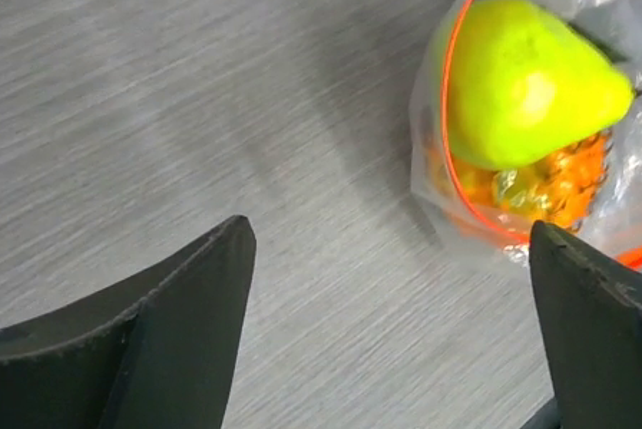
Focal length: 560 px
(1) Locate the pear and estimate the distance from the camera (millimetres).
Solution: (528,79), 223 mm
